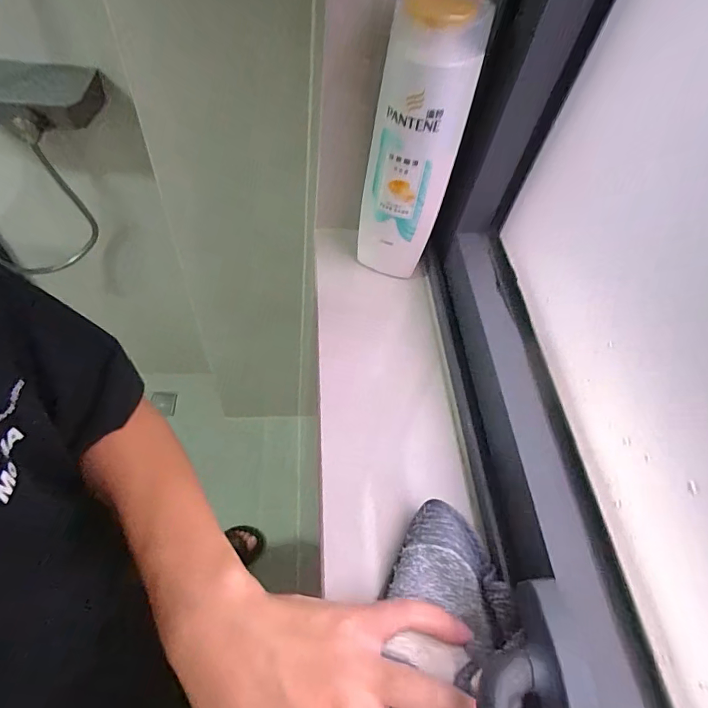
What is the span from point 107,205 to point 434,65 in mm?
1029

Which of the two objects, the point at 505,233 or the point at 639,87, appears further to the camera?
the point at 505,233

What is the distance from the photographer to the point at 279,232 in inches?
40.94

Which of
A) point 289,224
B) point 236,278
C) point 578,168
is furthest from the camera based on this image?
point 236,278

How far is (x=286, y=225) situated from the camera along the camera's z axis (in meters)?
1.016

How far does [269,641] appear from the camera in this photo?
8.95 inches

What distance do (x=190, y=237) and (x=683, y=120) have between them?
41.39 inches

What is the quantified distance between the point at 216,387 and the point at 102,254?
0.532 metres

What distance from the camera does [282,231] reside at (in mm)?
1038

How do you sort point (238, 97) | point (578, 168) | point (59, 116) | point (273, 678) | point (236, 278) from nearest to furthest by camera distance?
point (273, 678)
point (578, 168)
point (238, 97)
point (59, 116)
point (236, 278)

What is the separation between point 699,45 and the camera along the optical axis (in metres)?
0.239

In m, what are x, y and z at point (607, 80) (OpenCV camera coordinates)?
(0.151, -0.165, 0.261)

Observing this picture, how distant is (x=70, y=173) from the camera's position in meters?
0.902

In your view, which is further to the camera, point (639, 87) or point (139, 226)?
point (139, 226)

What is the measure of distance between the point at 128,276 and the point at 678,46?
122.9 centimetres

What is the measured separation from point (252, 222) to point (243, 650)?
95.4 centimetres

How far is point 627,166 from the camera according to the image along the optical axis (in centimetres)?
31.2

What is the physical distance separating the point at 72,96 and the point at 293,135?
44.3 cm

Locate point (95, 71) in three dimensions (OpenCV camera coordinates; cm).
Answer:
(-47.2, -51.8, 76.0)

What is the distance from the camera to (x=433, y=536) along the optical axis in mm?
273

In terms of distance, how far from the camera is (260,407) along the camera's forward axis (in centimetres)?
148.8

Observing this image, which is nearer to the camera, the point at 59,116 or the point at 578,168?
the point at 578,168

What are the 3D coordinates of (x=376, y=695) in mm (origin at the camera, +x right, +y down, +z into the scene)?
(10, 164, 214)
